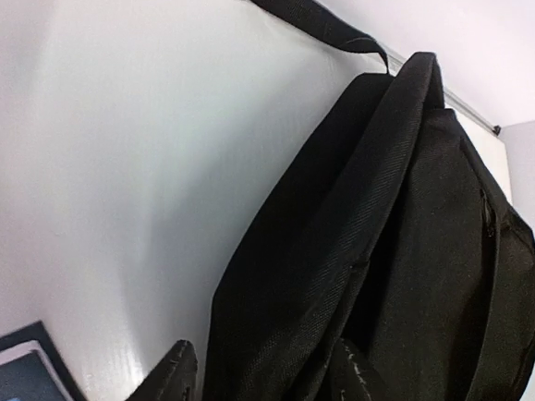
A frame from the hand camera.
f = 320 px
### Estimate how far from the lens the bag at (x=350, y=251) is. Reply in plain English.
The bag at (x=350, y=251) is at a depth of 10.9 centimeters.

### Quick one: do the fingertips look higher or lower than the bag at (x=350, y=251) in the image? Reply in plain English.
The fingertips are lower in the image.

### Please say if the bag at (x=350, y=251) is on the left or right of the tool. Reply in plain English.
To bring the tool in line with the bag at (x=350, y=251), nudge it right.

